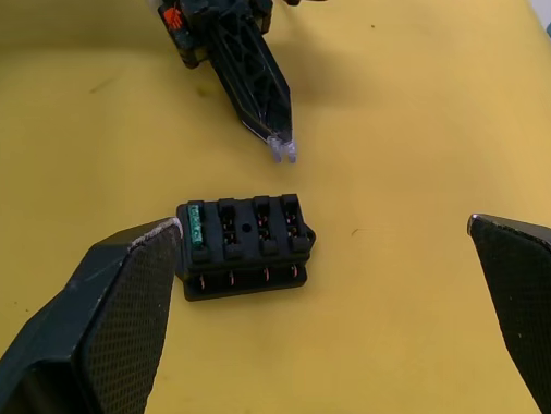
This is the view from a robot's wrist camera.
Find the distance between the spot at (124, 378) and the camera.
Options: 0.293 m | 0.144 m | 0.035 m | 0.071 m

0.071 m

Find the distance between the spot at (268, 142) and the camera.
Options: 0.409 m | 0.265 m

0.265 m

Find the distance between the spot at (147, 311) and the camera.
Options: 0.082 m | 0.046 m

0.082 m

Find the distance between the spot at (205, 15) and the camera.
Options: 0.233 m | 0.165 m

0.233 m

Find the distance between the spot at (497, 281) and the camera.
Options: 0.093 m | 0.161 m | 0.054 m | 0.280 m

0.093 m

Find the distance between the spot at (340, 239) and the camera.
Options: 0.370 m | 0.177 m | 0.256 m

0.256 m

